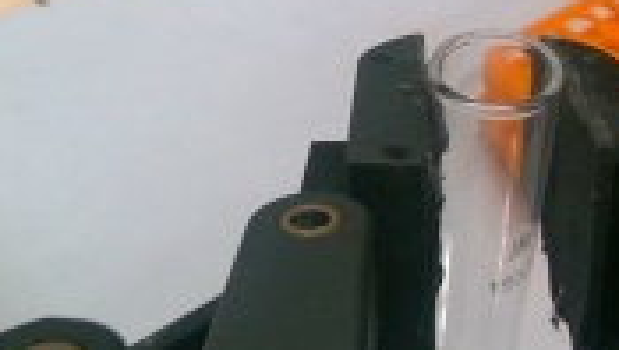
Question: I'd like the distance from the camera to the surface at (316, 327).
Answer: about 2.4 inches

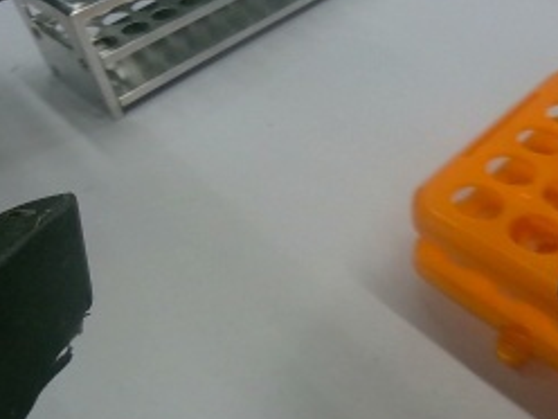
Question: I'd like the distance from the camera to the surface at (176, 79).
Answer: about 13.8 inches

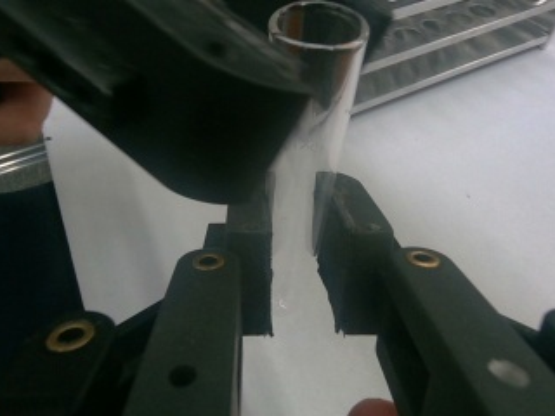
Question: I'd like the distance from the camera to the surface at (455, 241).
Answer: about 8.0 inches

